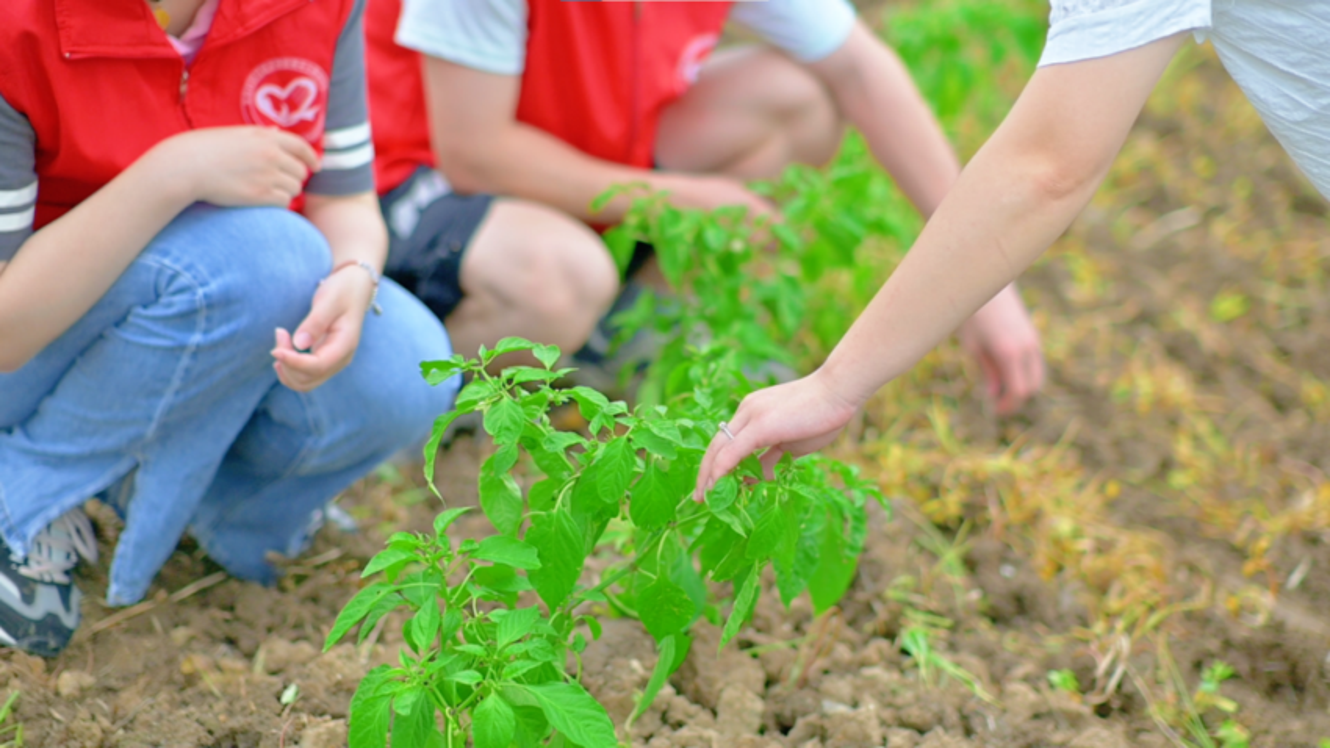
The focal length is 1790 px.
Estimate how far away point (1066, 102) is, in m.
1.299
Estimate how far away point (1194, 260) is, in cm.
253.4
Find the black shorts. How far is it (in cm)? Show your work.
Location: (442, 238)
Edges: (388, 229), (639, 269)
Span in pixels = √((639 − 388)² + (269 − 229)²) = 254 px
Real span ≈ 28.0 cm
Depth = focal length × real span ÷ span in pixels = 1790 × 28.0 ÷ 254 = 197.3 cm
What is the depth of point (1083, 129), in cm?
130.2
